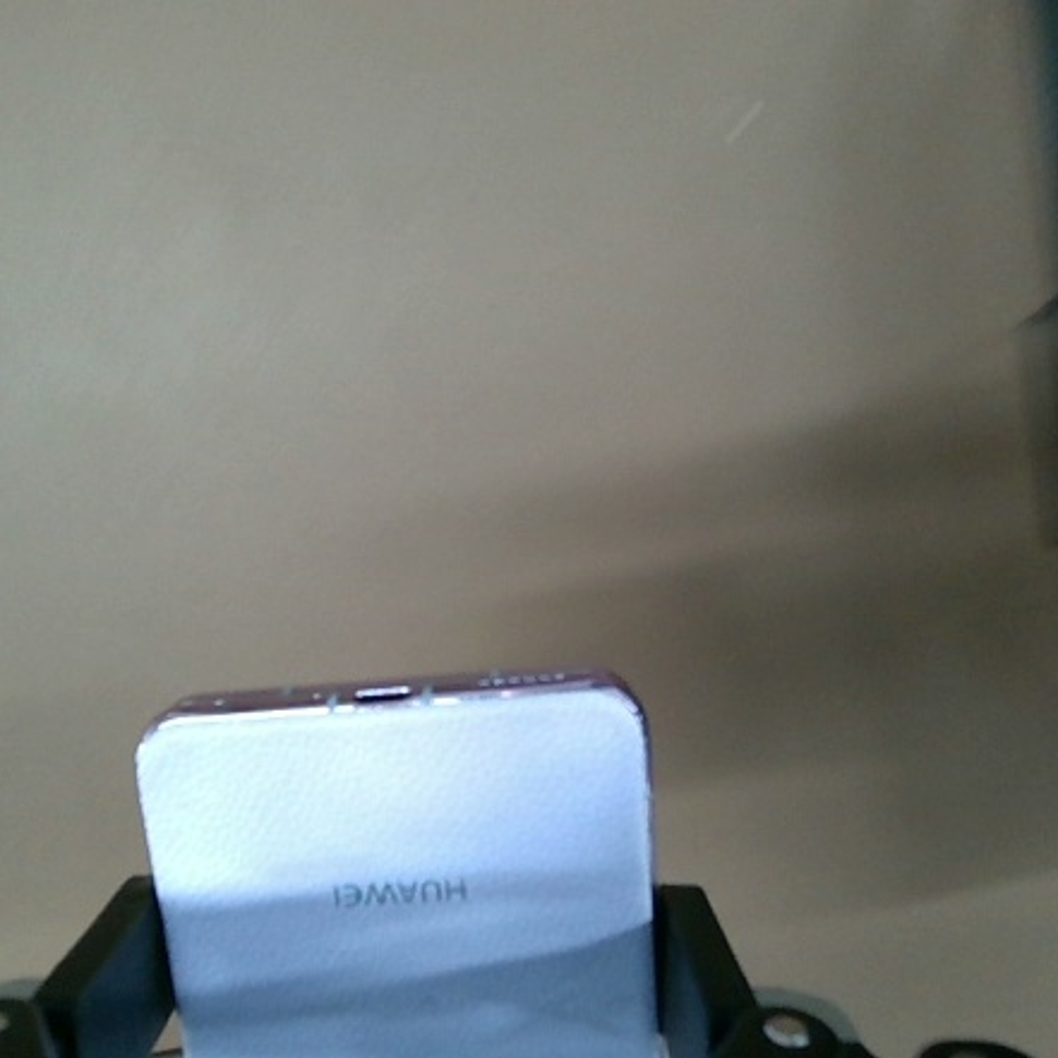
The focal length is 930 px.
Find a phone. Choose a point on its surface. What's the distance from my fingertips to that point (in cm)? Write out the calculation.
Where the fingertips would meet: at (424, 917), depth ≈ 16.4 cm
Phone: at (401, 864), depth ≈ 13.8 cm
Forward = object depth − fingertip depth = 13.8 − 16.4 = -2.6 cm
Right of the fingertips ≈ -0.2 cm
Down from the fingertips ≈ -1.7 cm
Distance = √(forward² + right² + down²) = √((-2.6)² + (-0.2)² + (-1.7)²) = 3.1 cm
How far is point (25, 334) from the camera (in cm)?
35.0
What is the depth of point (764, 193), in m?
0.337
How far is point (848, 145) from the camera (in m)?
0.333
